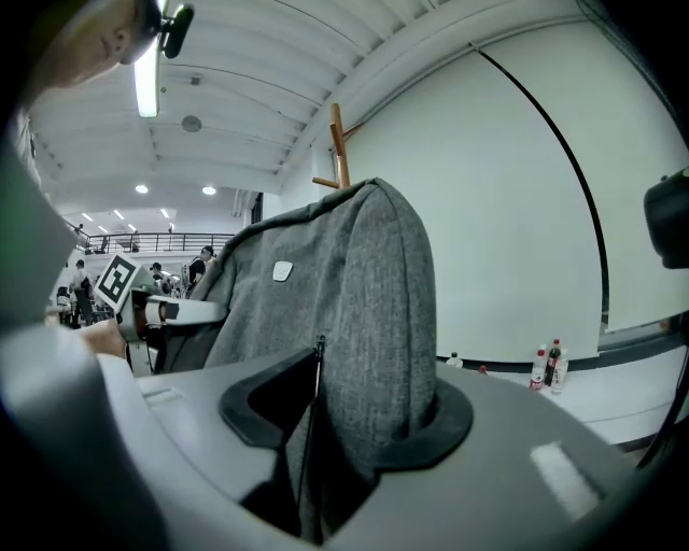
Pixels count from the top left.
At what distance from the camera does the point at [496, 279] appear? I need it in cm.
Its depth is about 64cm.

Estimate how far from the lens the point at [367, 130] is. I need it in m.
The camera is 1.25m from the point at [367, 130].

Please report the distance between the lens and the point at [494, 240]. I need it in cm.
Roughly 64cm from the viewpoint.

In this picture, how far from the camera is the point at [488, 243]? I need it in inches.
About 26in.

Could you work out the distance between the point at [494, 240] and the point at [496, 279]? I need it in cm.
Just about 20cm.

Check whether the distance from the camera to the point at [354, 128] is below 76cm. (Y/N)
N

